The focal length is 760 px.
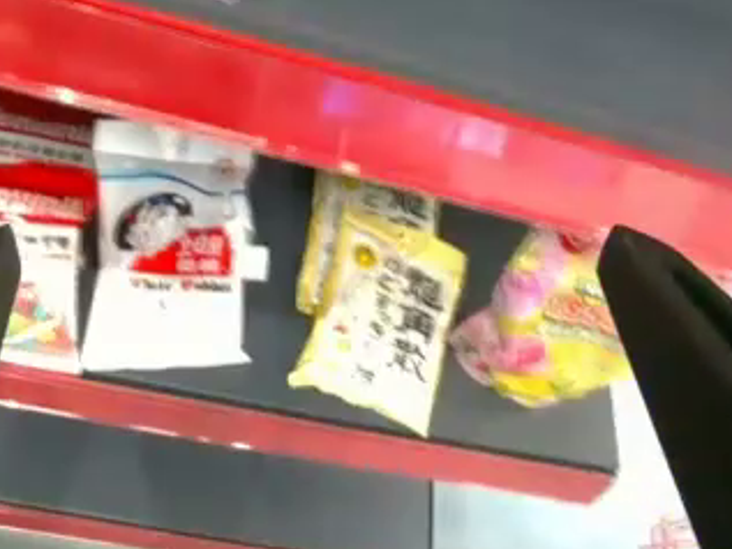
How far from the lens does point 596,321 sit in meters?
0.67

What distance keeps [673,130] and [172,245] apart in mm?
417

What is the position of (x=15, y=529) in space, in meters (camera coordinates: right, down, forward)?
(-0.449, 0.328, 0.913)

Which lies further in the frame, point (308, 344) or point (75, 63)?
point (308, 344)

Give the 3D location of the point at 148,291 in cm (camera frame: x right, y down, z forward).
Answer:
(-18.3, 1.4, 61.8)

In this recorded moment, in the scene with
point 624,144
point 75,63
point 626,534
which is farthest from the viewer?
point 626,534

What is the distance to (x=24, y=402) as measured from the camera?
601mm

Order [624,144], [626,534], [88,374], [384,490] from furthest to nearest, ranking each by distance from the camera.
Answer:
[626,534] > [384,490] > [88,374] > [624,144]

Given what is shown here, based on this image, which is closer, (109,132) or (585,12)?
(585,12)

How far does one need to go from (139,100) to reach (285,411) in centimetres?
42.4

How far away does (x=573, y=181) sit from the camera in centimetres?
32.6

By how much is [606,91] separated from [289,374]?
408 mm

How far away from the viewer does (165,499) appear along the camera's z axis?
94.7cm

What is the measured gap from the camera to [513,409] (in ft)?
2.46

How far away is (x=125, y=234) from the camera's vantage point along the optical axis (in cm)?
61.7

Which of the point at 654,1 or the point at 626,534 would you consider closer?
the point at 654,1

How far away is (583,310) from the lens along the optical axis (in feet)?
2.17

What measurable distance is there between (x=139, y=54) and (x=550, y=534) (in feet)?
3.65

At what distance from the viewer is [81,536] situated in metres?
0.92

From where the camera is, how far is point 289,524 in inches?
39.07

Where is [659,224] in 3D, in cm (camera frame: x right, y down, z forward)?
(12.2, -2.1, 34.7)

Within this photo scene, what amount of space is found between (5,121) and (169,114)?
0.46 m

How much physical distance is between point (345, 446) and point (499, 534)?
22.90 inches
